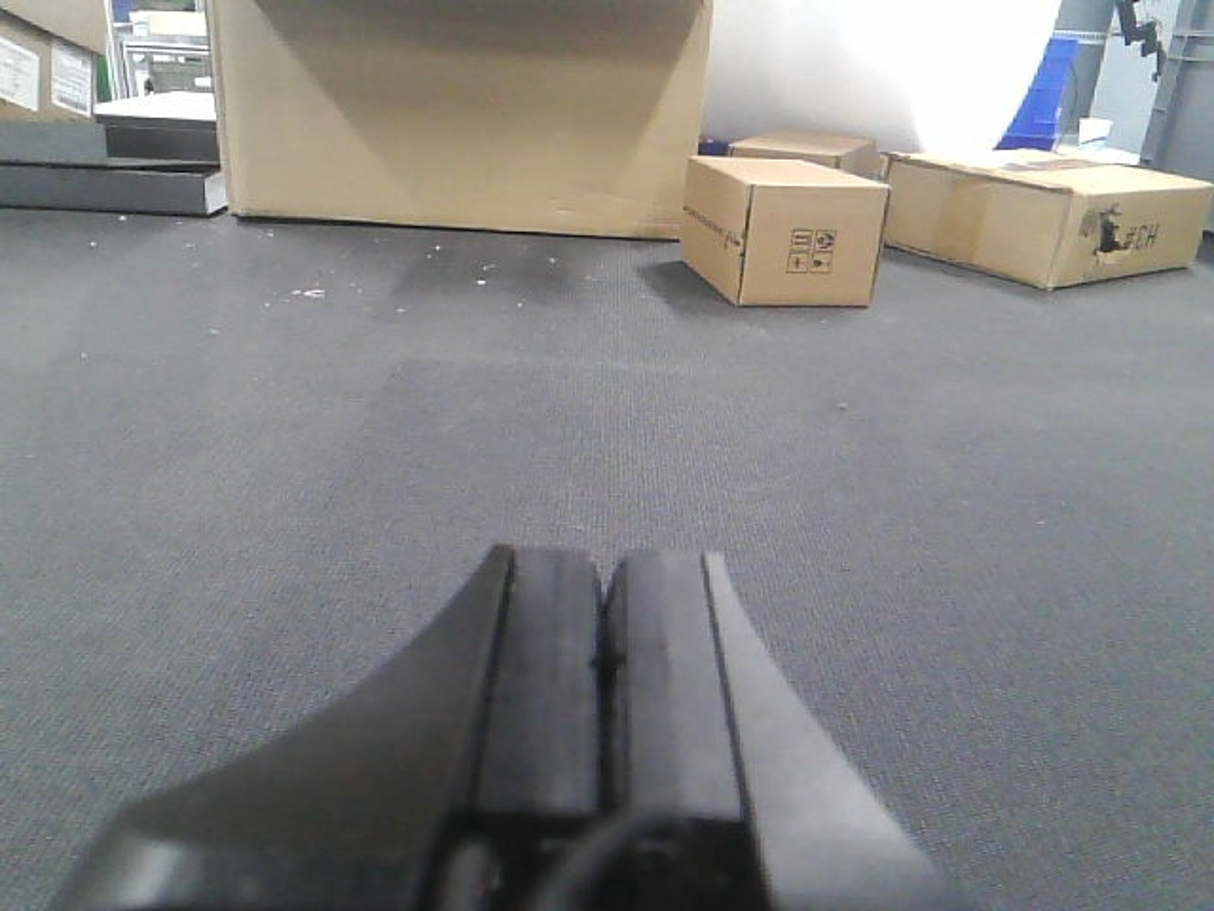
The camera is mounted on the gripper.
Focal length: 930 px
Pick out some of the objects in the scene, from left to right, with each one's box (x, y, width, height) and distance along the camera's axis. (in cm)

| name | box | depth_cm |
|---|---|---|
| large cardboard box | [211, 0, 500, 237] | 87.7 |
| small brown cardboard box | [681, 158, 207, 148] | 70.0 |
| white plastic roll | [704, 0, 356, 154] | 103.8 |
| small brown cardboard box | [730, 131, 150, 46] | 94.1 |
| large cardboard box | [886, 150, 328, 138] | 82.8 |

